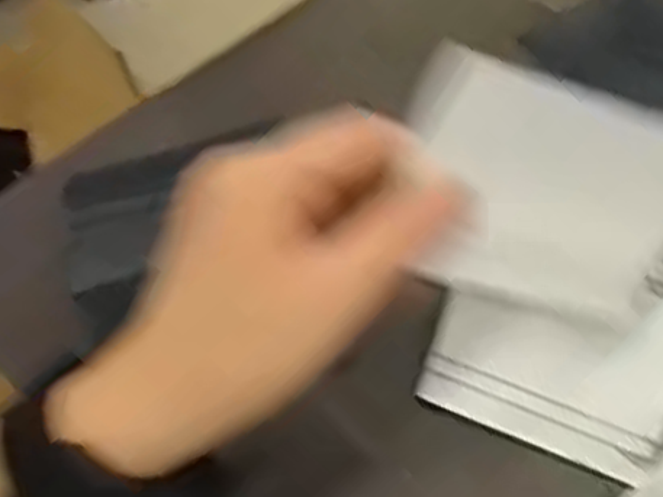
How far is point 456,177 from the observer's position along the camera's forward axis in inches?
14.19

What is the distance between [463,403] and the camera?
46.0 cm

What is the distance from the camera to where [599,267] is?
0.387 metres

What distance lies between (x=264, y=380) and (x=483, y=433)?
6.05 inches

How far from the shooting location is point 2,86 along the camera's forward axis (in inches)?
65.10

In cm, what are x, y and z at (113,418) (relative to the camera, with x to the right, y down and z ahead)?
(-6.2, 5.2, 33.4)

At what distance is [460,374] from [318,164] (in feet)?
0.501

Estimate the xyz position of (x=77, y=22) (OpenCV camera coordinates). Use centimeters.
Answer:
(-33.8, -31.2, 165.2)

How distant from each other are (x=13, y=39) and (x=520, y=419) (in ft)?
4.368

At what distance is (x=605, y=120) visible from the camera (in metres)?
0.356

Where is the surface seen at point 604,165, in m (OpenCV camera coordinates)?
(0.096, -0.030, 0.366)

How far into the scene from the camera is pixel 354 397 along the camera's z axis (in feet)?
1.543

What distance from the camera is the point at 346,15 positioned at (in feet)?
1.997

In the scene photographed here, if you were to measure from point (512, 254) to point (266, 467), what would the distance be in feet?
0.505

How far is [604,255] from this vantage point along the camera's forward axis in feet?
1.261

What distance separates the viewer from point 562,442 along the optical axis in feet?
1.457
